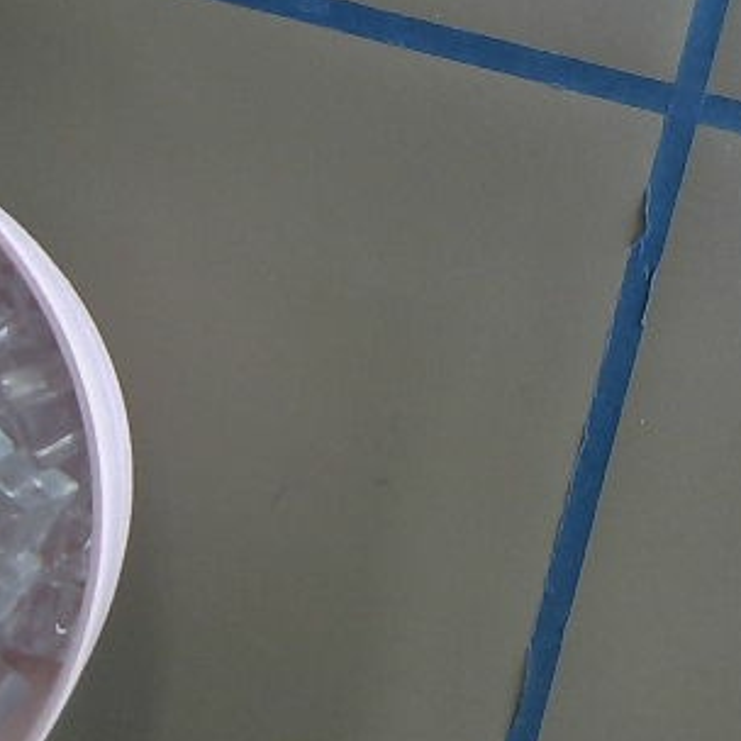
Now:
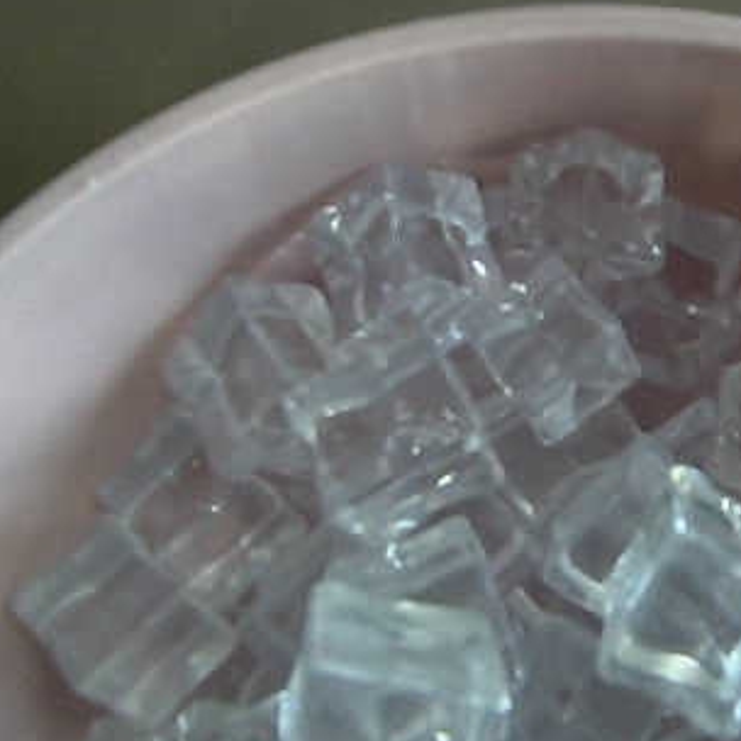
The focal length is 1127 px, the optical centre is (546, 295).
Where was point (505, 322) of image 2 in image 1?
out of view
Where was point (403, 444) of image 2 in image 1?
out of view
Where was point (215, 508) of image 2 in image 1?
out of view
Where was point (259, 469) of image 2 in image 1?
out of view
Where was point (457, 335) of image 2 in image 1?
out of view
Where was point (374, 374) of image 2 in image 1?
out of view
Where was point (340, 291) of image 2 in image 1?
out of view
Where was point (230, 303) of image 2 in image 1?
out of view
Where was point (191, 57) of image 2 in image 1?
out of view
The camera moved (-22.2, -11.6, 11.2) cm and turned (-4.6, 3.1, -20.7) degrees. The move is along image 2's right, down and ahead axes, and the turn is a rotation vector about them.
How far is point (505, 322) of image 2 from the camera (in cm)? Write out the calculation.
Match in image 1: out of view, so can't triangulate
Depth by eye ≈ 16.9 cm
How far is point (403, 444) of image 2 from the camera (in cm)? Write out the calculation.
Match in image 1: out of view, so can't triangulate
Depth by eye ≈ 16.9 cm
